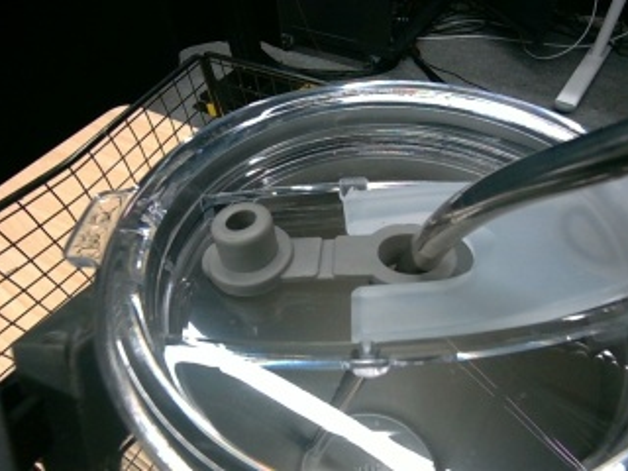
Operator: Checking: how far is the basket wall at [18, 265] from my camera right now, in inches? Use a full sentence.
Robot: The basket wall at [18, 265] sits 15.0 in from the camera.
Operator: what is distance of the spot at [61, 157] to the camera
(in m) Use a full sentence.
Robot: The range from the camera to the spot at [61, 157] is 0.472 m.
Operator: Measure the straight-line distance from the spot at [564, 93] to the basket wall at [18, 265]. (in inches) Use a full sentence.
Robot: The vector from the spot at [564, 93] to the basket wall at [18, 265] has a length of 57.6 in.
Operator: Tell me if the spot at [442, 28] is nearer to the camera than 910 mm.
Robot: no
